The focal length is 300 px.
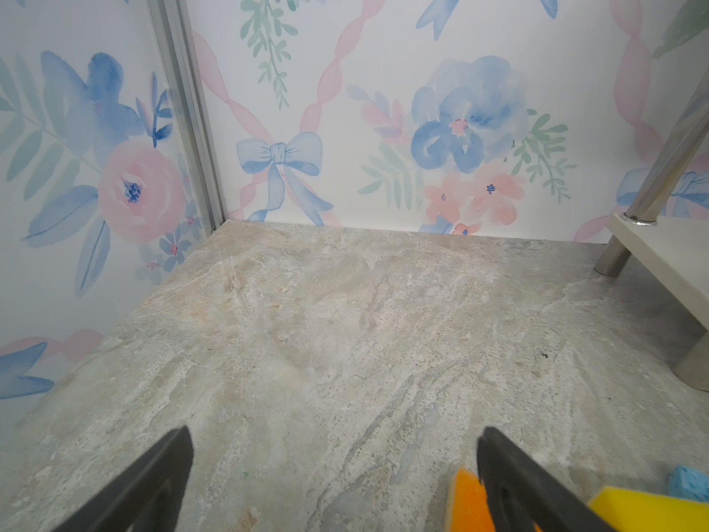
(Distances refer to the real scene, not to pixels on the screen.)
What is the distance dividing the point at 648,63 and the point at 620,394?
374 mm

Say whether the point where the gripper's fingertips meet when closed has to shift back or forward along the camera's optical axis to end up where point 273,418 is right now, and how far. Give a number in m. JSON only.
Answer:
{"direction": "forward", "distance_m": 0.123}

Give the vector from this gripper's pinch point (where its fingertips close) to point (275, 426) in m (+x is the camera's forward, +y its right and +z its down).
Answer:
(0.118, -0.050, 0.056)

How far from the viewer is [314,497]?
0.578 ft

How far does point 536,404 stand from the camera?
23.8cm

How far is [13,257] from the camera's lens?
0.237 m

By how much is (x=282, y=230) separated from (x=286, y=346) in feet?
0.767

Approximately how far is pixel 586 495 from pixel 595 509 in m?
0.036

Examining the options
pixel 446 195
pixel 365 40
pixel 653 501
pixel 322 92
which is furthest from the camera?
pixel 446 195

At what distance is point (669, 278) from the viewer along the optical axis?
279mm

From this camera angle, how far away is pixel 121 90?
13.22 inches

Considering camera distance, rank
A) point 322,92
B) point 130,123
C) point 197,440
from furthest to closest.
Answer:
point 322,92
point 130,123
point 197,440

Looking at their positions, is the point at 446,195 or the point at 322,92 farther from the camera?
the point at 446,195

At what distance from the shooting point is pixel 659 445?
217 mm

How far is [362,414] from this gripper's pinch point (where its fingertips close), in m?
0.141

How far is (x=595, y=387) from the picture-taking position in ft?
0.833

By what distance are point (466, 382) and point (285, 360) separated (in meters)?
0.154

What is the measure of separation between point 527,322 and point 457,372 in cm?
11.0

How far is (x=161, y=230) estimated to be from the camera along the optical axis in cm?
41.3

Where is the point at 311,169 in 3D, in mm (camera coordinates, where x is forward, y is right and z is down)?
(482, -72, -146)

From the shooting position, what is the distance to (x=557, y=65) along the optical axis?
394 millimetres

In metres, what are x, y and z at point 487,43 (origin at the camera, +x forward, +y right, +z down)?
(0.390, 0.163, -0.257)

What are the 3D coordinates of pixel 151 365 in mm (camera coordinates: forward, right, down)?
(248, -180, 82)

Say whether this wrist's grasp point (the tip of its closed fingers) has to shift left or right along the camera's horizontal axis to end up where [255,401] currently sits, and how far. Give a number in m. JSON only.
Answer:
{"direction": "left", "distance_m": 0.071}

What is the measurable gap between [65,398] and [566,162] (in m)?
0.618

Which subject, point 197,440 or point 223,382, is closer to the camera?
point 197,440

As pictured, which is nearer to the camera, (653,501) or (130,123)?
(653,501)
